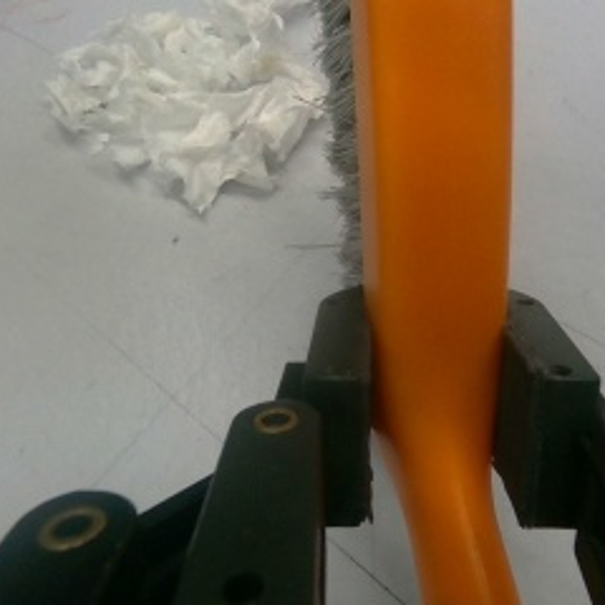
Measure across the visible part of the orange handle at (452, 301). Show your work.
Physical size ≈ 2.2 cm
Edges: (369, 303), (505, 301)
Size in pixels = √((505 − 369)² + (303 − 301)²) = 136 px
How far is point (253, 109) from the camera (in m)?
0.244
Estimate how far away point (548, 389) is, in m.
0.075
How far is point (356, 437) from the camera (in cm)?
7.8
